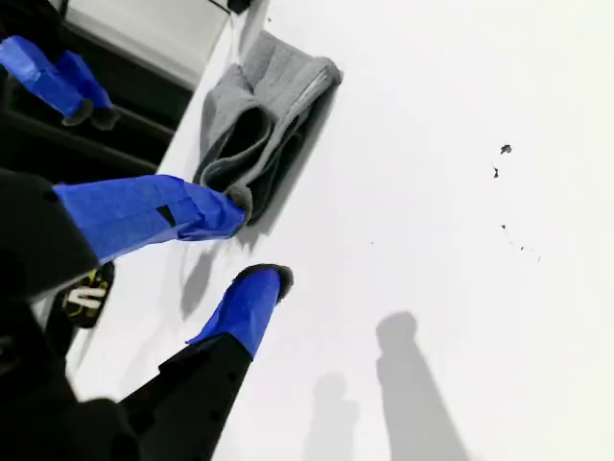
distance from camera to the spot at pixel (453, 41), in centimeters?
=> 20.2 centimetres
Determine whether the spot at pixel (435, 155) is positioned at a distance of less than 12 centimetres from the camera.
=> no
I want to know how far the spot at pixel (413, 203) is from the spot at pixel (460, 210). I need it in centimeters.
=> 2.6 centimetres
how far is the spot at pixel (368, 90) from the spot at pixel (453, 41) in real life
I need it in centimeters.
=> 5.7 centimetres
Calculate the distance from the spot at pixel (391, 333) to the spot at pixel (435, 155). I need it in centimeters.
=> 7.7 centimetres
In this picture, how far from the camera is the spot at pixel (413, 203), in centimeters?
=> 18.7 centimetres
